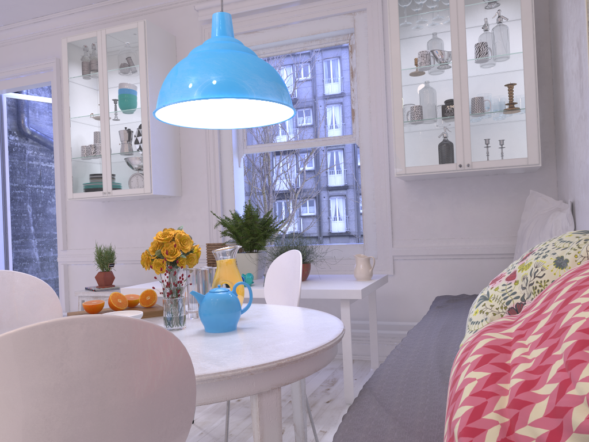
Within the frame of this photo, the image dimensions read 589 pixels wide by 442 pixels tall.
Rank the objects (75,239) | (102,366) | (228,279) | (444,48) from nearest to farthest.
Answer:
(102,366)
(228,279)
(444,48)
(75,239)

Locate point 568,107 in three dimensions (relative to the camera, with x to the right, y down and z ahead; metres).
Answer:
(1.43, -0.59, 2.67)

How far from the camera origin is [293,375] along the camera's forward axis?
1.33 m

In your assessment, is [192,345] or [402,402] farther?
[192,345]

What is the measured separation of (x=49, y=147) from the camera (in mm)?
5497

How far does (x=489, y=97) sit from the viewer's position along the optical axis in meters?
2.96

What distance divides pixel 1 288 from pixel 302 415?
122cm

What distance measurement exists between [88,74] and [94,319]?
12.3 ft

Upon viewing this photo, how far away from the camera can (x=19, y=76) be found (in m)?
4.84

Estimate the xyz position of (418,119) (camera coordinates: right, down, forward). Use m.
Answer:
(0.75, -0.61, 3.10)

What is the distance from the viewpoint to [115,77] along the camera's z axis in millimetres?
3902

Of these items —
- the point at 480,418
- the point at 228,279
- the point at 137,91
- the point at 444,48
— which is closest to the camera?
the point at 480,418

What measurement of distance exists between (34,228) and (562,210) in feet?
16.2

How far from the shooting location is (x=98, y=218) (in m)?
4.47

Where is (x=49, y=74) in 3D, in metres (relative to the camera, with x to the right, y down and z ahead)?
(-2.26, -1.35, 4.72)

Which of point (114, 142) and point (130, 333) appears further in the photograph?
point (114, 142)

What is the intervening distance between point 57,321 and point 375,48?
3.29 m

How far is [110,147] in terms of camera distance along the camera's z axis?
12.9 ft

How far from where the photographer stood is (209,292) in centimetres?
166

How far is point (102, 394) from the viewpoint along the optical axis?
2.50ft

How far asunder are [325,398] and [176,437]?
205cm

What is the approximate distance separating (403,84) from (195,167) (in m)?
1.81

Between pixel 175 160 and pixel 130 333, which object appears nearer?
pixel 130 333
